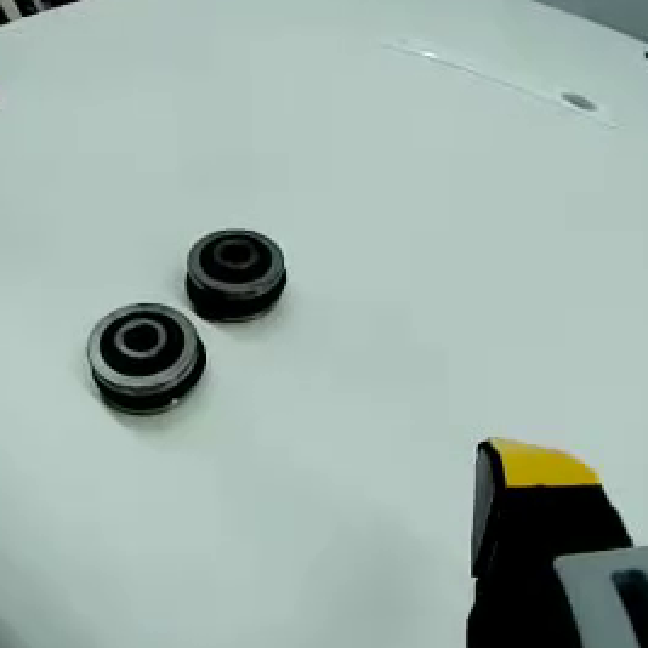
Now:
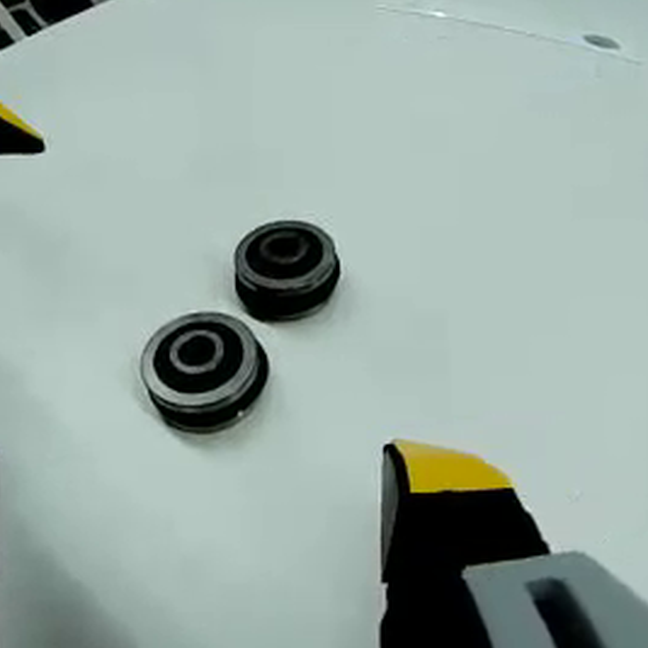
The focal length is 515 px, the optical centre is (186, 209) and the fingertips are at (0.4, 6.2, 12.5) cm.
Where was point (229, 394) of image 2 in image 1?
[166, 381]
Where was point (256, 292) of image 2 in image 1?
[204, 292]
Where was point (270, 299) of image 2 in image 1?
[217, 300]
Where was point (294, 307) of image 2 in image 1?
[240, 310]
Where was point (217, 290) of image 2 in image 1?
[168, 285]
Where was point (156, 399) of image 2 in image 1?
[98, 378]
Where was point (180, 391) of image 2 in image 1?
[121, 374]
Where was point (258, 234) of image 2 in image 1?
[213, 238]
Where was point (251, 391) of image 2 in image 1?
[187, 380]
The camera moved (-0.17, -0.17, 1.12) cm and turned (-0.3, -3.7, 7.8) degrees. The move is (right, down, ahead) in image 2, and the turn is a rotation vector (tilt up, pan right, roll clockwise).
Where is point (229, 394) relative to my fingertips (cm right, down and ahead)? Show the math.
Same point in image 1: (166, 381)
Lens distortion: small
Without the rotation = (166, 381) rotated by (0.3, 3.7, -7.8) degrees = (223, 377)
Shift in y = 377 - 394 = -17 px
Pixels from centre = 377 - 209 = 168 px
Depth = (focal length * move down - pixels from centre * move ahead) / shift = (515 * (-0.17) - 168 * 1.12) / (-17) = (-87.55 - 188.16) / (-17) = -275.71 / (-17) = 16.2 cm
Right of the camera ~ 1.4 cm
Down from the camera ~ 6.1 cm
Offset = (right, down, depth) - fingertips = (1.4, 6.1, 16.2) - (0.4, 6.2, 12.5) = (1.0, -0.1, 3.7) cm
Between the fingers? no
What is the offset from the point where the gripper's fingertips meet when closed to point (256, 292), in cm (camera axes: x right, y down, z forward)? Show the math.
Same point in image 1: (204, 292)
Lens distortion: small
Without the rotation = (204, 292) rotated by (0.3, 3.7, -7.8) degrees = (248, 284)
Shift in x = 248 - 256 = -8 px, too small to triangulate
Estimated depth ~ 19.6 cm
Right of the camera = (x - centre x) * depth / focal length = (256 - 186) * 19.6 / 515 = 2.7 cm
Down from the camera = (y - centre y) * depth / focal length = (292 - 209) * 19.6 / 515 = 3.2 cm
Offset = (right, down, depth) - fingertips = (2.7, 3.2, 19.6) - (0.4, 6.2, 12.5) = (2.3, -3.0, 7.1) cm
Between the fingers? no
